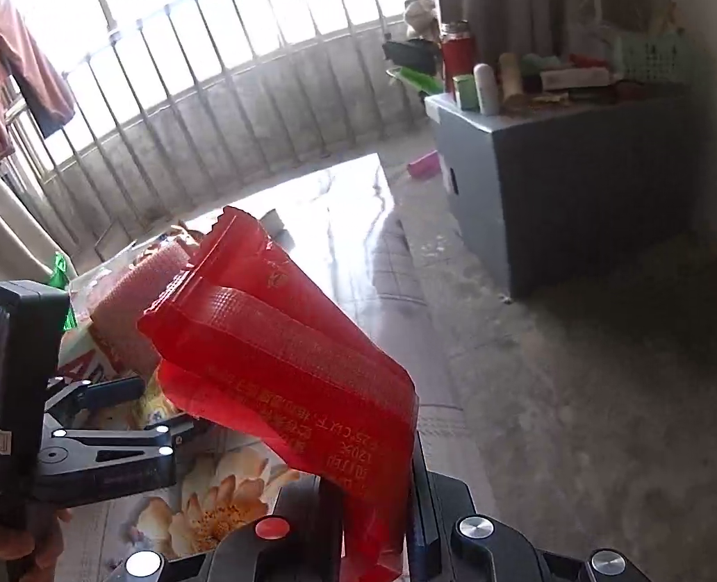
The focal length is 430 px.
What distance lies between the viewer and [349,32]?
1691mm

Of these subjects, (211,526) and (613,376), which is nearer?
(211,526)

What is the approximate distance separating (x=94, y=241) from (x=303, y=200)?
6.447 ft

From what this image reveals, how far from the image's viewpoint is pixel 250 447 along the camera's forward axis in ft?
0.737

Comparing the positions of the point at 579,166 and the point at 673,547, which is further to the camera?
the point at 579,166

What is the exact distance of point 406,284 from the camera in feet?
1.035

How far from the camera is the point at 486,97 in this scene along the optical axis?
76.3cm

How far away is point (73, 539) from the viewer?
0.202 m

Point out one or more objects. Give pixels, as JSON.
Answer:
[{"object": "red wrapper", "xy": [288, 366]}]

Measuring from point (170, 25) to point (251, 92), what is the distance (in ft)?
1.731

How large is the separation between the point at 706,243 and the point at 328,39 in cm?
168.3

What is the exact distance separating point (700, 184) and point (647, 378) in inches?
23.65

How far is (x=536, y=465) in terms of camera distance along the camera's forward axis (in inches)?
23.94

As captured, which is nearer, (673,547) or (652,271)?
(673,547)

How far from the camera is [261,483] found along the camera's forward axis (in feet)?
0.670

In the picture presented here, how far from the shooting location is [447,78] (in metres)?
0.880

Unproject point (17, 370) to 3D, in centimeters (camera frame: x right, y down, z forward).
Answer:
(-14.9, 2.9, 14.0)

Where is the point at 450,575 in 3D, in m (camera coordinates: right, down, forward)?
(0.016, 0.051, 0.063)
